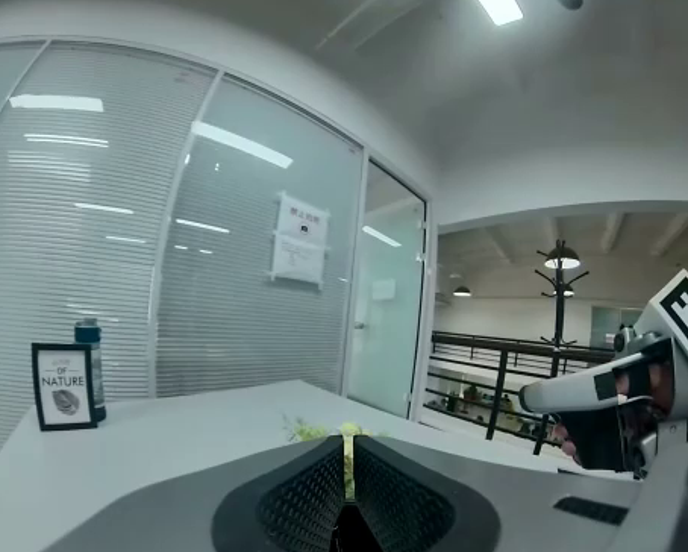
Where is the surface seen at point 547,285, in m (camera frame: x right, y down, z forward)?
(3.812, 0.016, 3.473)

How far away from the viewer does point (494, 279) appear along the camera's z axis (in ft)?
13.529

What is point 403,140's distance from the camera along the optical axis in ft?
7.045

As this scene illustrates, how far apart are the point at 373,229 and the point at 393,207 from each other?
322mm

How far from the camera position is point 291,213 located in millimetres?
1307

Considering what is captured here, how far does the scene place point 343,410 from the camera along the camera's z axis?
2.194 feet

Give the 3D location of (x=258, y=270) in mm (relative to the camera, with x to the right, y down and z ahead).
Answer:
(-440, -36, 1153)

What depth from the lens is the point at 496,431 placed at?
1692 mm

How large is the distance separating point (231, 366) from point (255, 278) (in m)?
0.458

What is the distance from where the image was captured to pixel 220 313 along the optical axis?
1.006 m

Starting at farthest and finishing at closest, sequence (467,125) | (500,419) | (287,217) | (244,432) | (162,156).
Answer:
(467,125), (500,419), (287,217), (162,156), (244,432)

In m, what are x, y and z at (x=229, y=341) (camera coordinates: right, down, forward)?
(-0.559, 0.304, 1.011)

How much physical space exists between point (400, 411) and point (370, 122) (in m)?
2.706

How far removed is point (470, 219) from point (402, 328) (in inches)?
50.78

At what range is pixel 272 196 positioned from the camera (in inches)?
48.96

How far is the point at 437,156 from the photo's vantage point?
2.561 m

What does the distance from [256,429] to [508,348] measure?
2061 mm

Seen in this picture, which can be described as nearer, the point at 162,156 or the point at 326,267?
the point at 162,156

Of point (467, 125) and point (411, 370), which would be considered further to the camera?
point (467, 125)

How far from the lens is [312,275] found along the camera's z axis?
1.356 m

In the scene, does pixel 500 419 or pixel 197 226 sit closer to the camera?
pixel 197 226

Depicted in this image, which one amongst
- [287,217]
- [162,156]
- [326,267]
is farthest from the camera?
[326,267]

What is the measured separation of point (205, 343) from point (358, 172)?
4.988 ft
